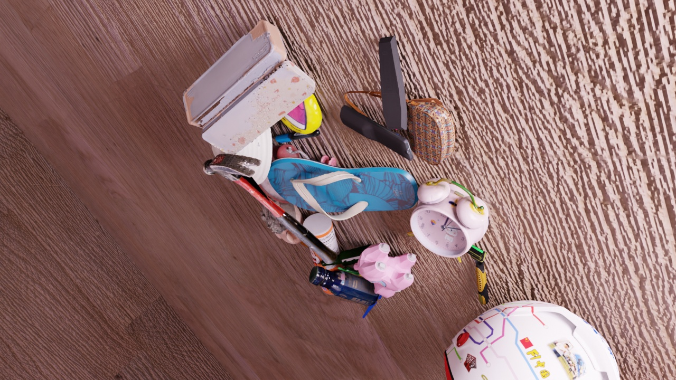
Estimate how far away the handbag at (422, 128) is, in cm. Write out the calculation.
Edge pixels: (349, 91), (443, 161)
Physical span across the line of sight ≈ 17.3 cm
Span in pixels = √((443 − 349)² + (161 − 91)²) = 117 px
Focal length ≈ 480 px
Depth = focal length × physical span / span in pixels = 480 × 17.3 / 117 = 71.0 cm
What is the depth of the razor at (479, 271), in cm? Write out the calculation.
Edge pixels: (473, 245), (487, 303)
Physical span across the line of sight ≈ 10.4 cm
Span in pixels = √((487 − 473)² + (303 − 245)²) = 60 px
Depth = focal length × physical span / span in pixels = 480 × 10.4 / 60 = 83.2 cm
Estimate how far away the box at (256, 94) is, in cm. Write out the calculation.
Edge pixels: (188, 122), (282, 37)
Physical span across the line of sight ≈ 21.1 cm
Span in pixels = √((282 − 188)² + (122 − 37)²) = 127 px
Depth = focal length × physical span / span in pixels = 480 × 21.1 / 127 = 79.7 cm
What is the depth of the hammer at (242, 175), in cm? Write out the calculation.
Edge pixels: (206, 160), (336, 257)
Physical span across the line of sight ≈ 31.0 cm
Span in pixels = √((336 − 206)² + (257 − 160)²) = 162 px
Depth = focal length × physical span / span in pixels = 480 × 31.0 / 162 = 91.9 cm
